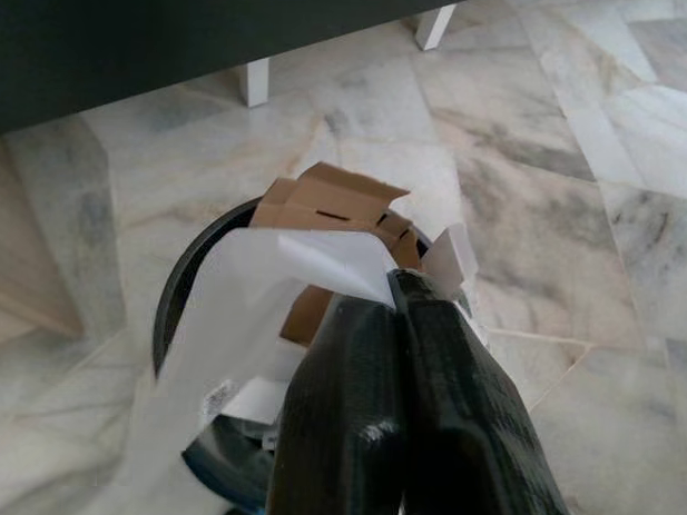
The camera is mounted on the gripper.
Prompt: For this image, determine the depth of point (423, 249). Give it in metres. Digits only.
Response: 0.446

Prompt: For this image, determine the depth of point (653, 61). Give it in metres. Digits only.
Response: 1.066

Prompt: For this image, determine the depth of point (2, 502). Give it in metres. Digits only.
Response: 0.552

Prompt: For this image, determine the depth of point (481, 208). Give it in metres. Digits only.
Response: 0.828

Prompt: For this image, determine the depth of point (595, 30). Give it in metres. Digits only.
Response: 1.060

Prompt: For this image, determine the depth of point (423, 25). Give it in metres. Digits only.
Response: 0.896

